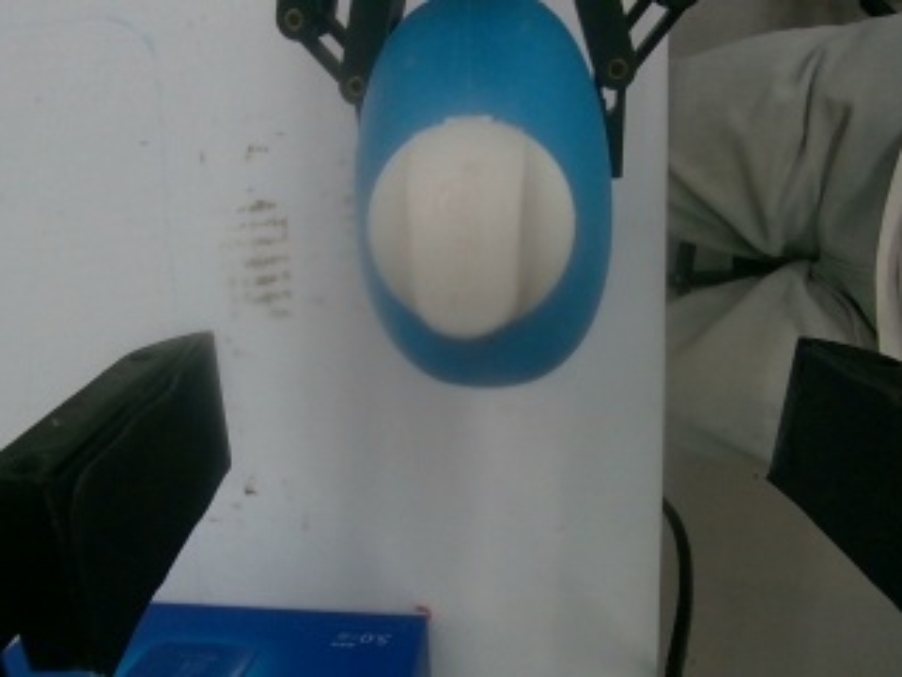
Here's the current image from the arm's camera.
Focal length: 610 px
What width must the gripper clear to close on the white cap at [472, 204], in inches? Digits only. 1.2
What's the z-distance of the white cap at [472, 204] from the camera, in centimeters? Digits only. 8.5
